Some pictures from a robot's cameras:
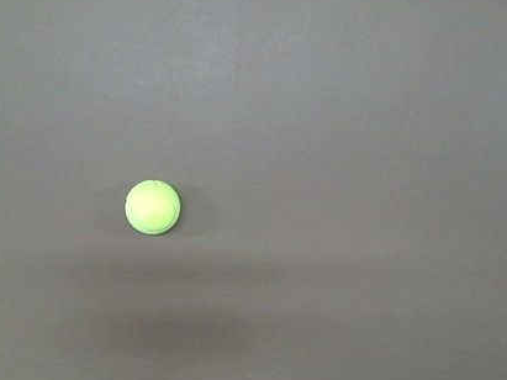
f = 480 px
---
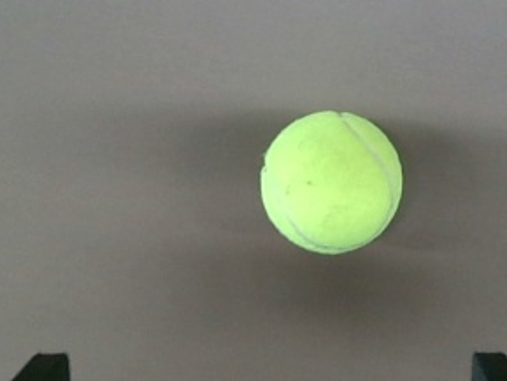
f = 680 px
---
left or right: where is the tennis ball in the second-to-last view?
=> left
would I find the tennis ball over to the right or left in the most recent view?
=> right
